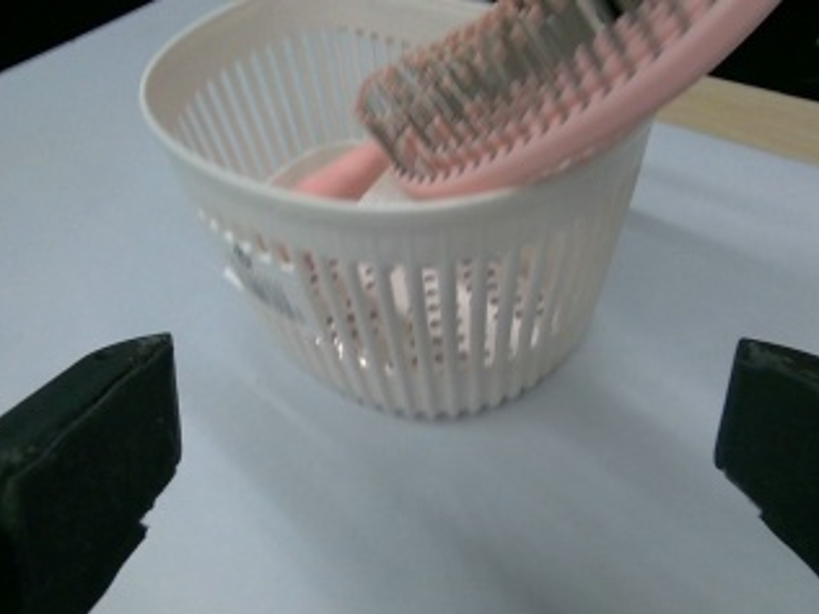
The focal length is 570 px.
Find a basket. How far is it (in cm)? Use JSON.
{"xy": [423, 301], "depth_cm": 15.1}
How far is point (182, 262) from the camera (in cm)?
27.4
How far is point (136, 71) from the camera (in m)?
0.424
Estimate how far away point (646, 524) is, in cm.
16.9
